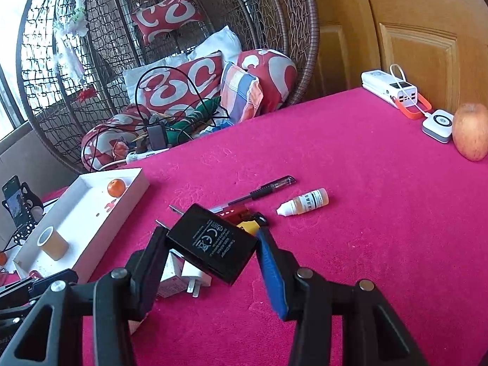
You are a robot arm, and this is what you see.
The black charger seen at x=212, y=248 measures 3 cm across.
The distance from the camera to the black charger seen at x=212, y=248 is 11 cm.
